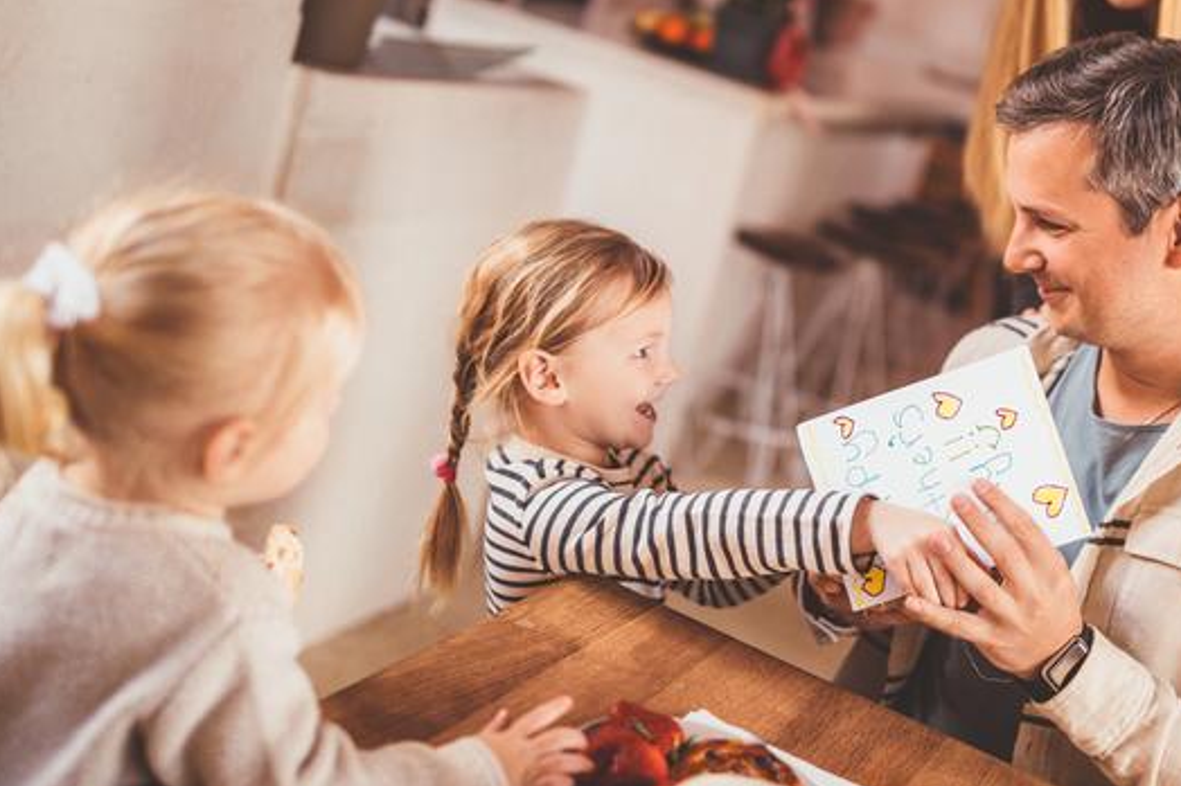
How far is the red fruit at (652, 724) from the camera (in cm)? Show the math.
Edge pixels: (614, 707), (683, 741)
Physical span ≈ 5.8 cm
Span in pixels = √((683 − 614)² + (741 − 707)²) = 77 px
Focal length ≈ 1480 px
Depth = focal length × physical span ÷ span in pixels = 1480 × 5.8 ÷ 77 = 111.5 cm
